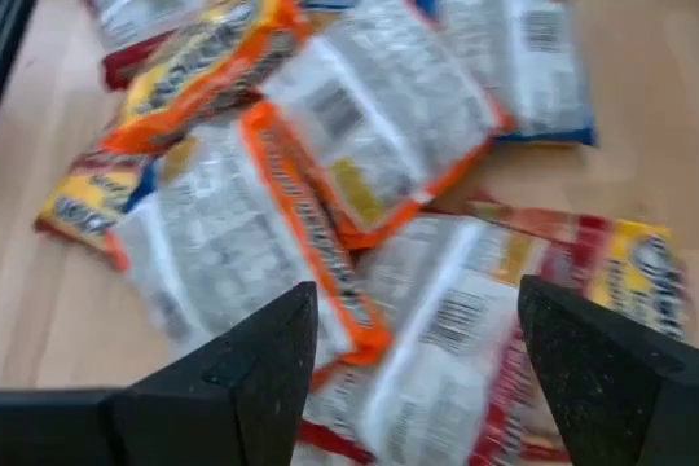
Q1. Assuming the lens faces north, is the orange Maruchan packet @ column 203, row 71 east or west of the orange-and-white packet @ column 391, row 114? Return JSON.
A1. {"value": "west"}

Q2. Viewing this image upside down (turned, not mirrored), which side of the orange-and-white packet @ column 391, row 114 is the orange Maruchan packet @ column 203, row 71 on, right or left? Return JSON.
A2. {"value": "right"}

